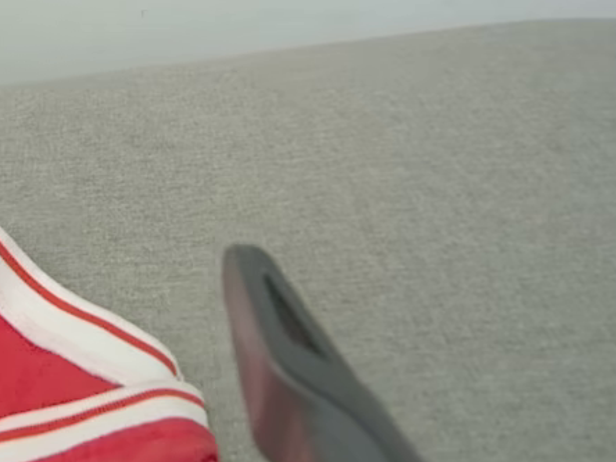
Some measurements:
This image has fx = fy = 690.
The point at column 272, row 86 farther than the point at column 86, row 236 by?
It's 10.9 cm deeper.
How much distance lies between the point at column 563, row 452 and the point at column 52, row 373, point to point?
Best guess: 15.0 cm.
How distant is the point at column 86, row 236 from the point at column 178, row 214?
approx 4.0 cm
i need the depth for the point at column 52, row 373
Its depth is about 20.4 cm.
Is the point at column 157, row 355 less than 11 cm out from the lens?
No
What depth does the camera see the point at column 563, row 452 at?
Maybe 22.2 cm.
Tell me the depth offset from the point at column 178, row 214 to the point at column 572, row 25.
It's 18.2 cm deeper.
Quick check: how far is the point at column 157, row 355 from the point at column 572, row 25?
Around 35.9 cm, point to point.
